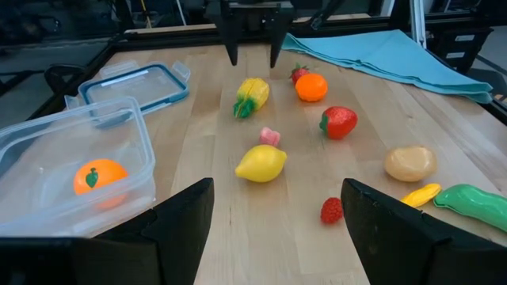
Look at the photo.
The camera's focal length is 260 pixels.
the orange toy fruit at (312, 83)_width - 5.2 centimetres
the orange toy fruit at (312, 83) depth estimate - 41.9 centimetres
